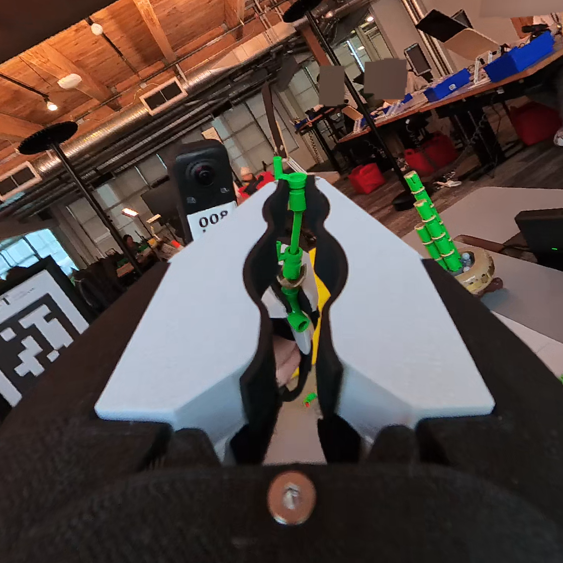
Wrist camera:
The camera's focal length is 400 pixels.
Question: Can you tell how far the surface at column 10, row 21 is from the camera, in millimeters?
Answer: 2540 mm

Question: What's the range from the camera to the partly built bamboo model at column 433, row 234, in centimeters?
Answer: 50.1 cm

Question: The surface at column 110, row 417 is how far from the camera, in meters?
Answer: 0.069 m

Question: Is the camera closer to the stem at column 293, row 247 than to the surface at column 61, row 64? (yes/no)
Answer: yes

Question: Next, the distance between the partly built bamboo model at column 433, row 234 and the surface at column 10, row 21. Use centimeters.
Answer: 332.9 cm

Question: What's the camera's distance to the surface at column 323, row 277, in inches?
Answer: 4.2 in

